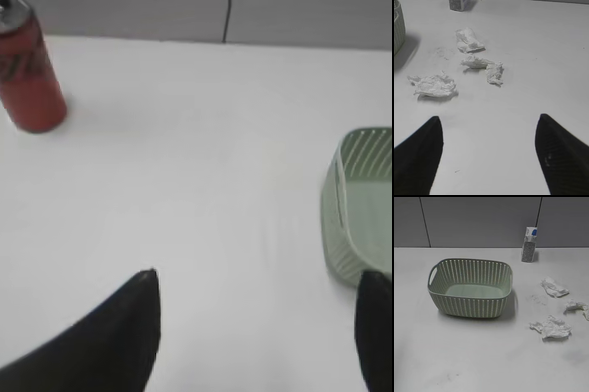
(1) Teleop check — nudging the hand 50 centimetres forward, would it still be short of the red can at (22, 71)? Return a boolean.
Solution: false
(2) Quick one: lateral offset from the jaws to the red can at (22, 71)? Use cm. Number only. Count left as positive.
Solution: +22.6
(3) Work out whether, in its camera frame, the gripper shifts up or down to point straight at the red can at (22, 71).
Solution: up
